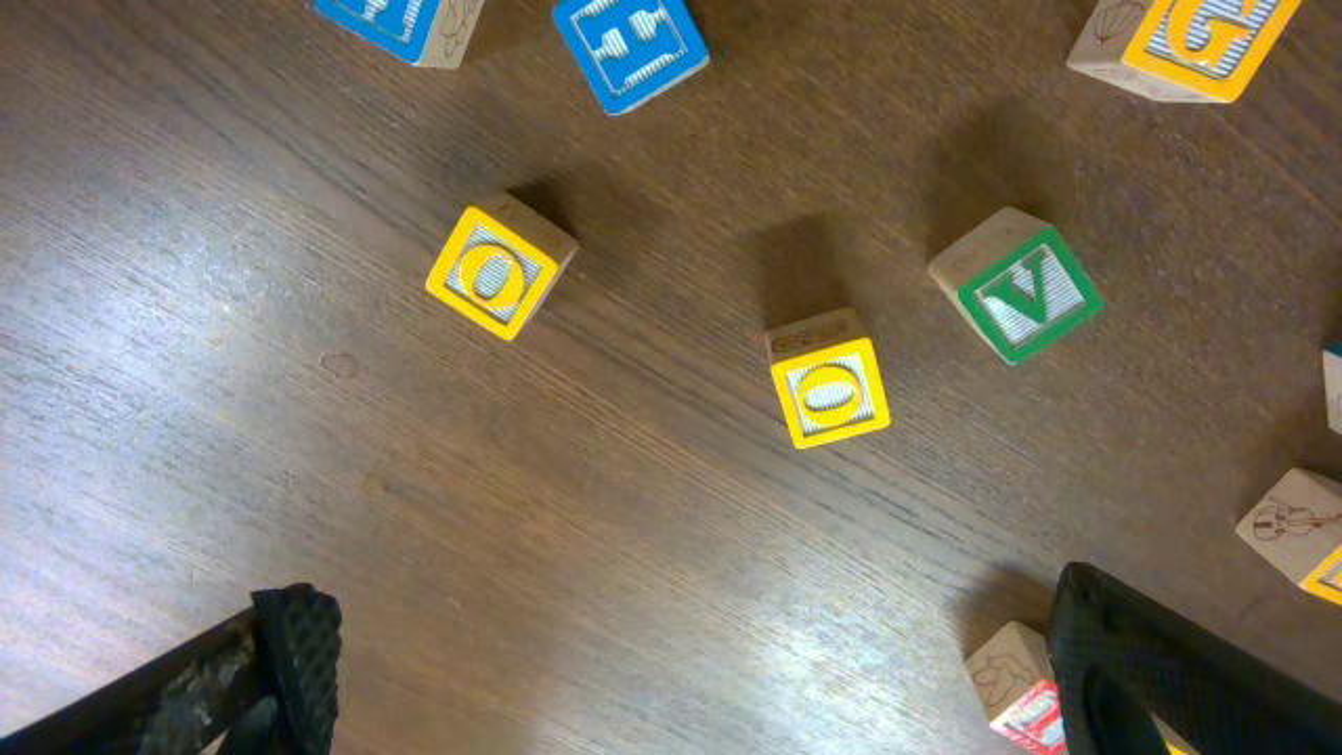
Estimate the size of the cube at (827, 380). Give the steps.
Actual size ≈ 3.9 cm
Edges: (811, 320), (843, 437)
Apparent size = √((843 - 811)² + (437 - 320)²) = 121 px
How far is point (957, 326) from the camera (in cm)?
22.3
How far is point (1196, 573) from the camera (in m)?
0.253
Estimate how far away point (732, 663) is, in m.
0.288
